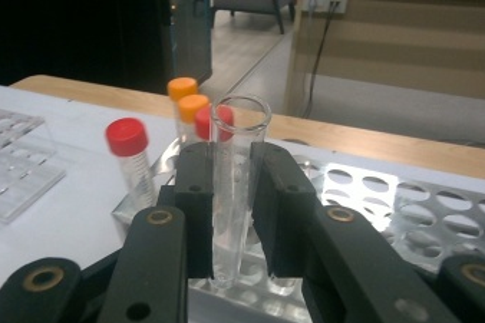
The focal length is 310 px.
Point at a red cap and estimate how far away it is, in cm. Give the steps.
Pixel: (125, 132)
Edges: (108, 143), (144, 131)
Size in the image = √((144 − 108)² + (143 − 131)²) = 38 px
True size ≈ 1.9 cm
Distance = focal length × true size / size in the image = 310 × 1.9 / 38 = 15.5 cm
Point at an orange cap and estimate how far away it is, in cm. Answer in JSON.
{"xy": [182, 86], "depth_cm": 21.8}
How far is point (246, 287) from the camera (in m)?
0.192
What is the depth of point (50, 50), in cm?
125.8
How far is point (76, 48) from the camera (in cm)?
131.8
